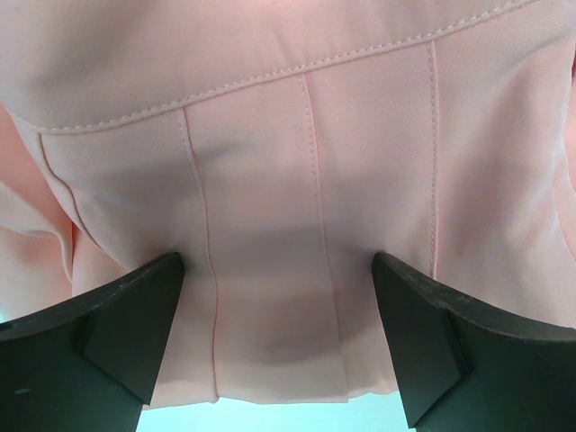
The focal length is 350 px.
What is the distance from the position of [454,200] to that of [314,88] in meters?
0.07

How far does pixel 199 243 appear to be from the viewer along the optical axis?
140 millimetres

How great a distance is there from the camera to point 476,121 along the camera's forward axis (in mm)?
131

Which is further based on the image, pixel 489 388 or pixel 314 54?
pixel 314 54

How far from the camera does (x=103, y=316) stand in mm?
87

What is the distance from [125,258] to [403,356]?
10.9 centimetres

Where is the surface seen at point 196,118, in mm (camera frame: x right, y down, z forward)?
(-32, -35, 118)

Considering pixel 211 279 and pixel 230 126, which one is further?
pixel 211 279

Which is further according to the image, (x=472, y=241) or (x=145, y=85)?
(x=472, y=241)

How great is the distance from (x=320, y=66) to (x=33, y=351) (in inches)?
4.40

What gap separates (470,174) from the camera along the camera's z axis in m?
0.14

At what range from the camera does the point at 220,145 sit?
0.406 feet

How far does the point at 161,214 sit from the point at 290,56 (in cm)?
7.5

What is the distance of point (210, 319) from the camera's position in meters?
0.15

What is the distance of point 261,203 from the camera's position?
134mm

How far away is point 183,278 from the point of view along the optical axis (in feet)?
0.49

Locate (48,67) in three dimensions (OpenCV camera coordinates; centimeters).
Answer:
(-7.6, -4.8, 10.9)

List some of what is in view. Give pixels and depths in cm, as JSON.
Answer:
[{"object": "salmon-pink skirt", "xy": [315, 162], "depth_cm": 12.9}]
